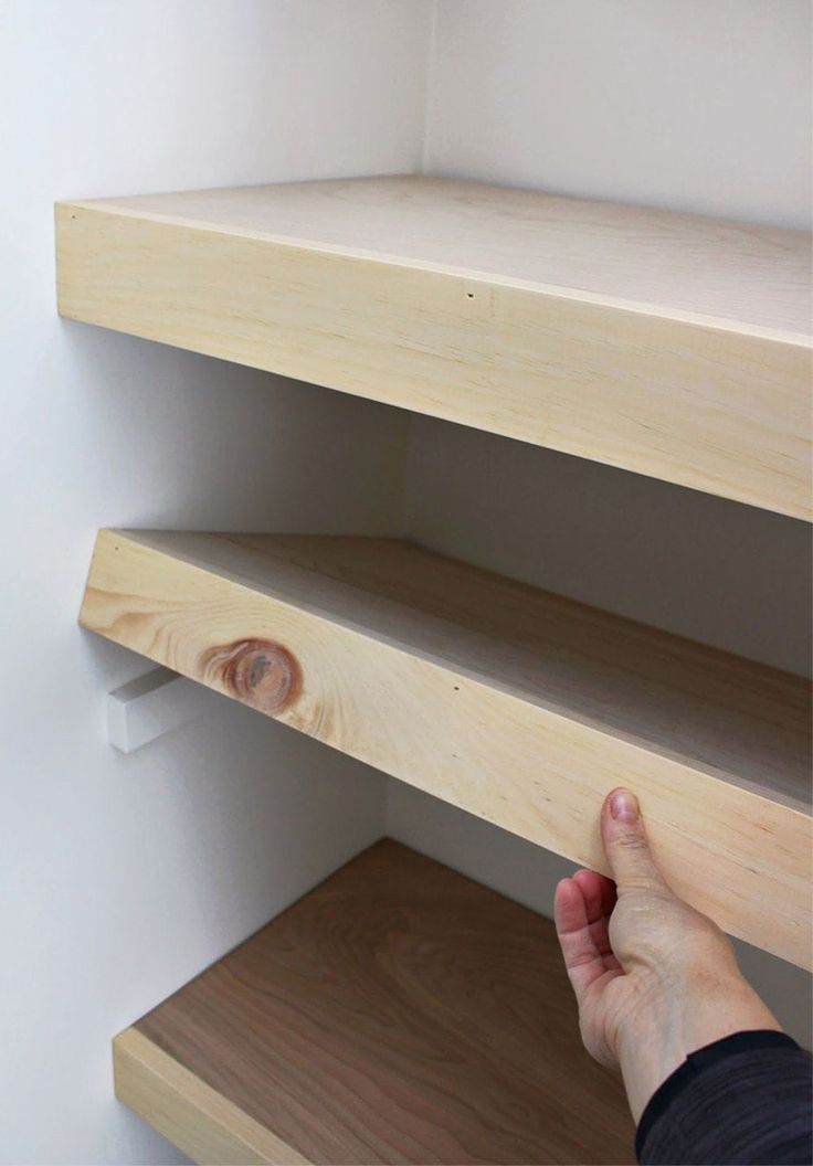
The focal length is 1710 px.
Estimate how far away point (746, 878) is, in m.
0.759
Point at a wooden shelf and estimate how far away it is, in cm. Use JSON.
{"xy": [483, 311], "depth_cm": 74.5}
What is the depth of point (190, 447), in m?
1.011
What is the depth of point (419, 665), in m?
0.840
